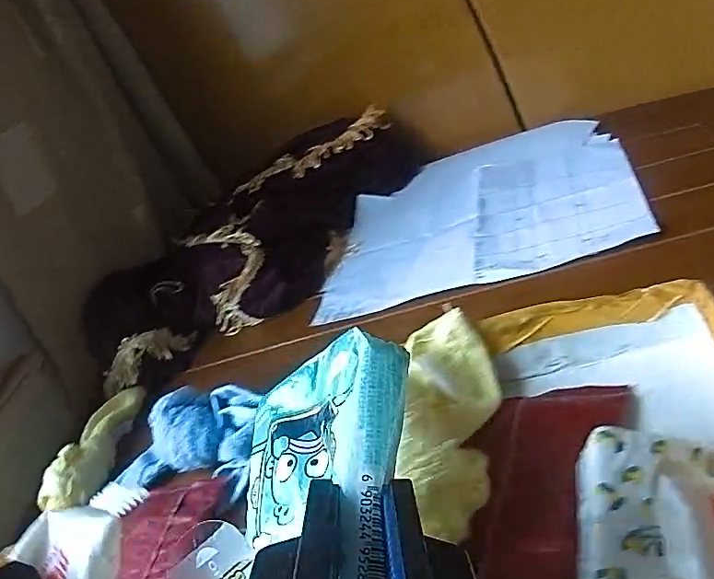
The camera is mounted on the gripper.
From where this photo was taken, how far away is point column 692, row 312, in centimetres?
I'd estimate 25.6cm.

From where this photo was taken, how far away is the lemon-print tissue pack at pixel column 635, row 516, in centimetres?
I'd estimate 17.6cm.

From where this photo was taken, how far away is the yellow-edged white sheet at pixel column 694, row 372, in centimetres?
I'd estimate 24.6cm.

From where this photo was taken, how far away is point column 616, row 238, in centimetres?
I'd estimate 38.1cm.

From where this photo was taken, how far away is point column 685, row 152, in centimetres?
I'd estimate 44.4cm.

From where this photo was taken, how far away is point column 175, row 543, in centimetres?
I'd estimate 29.9cm.

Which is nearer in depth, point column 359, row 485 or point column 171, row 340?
Point column 359, row 485 is nearer.

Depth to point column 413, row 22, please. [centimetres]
About 59.2cm.

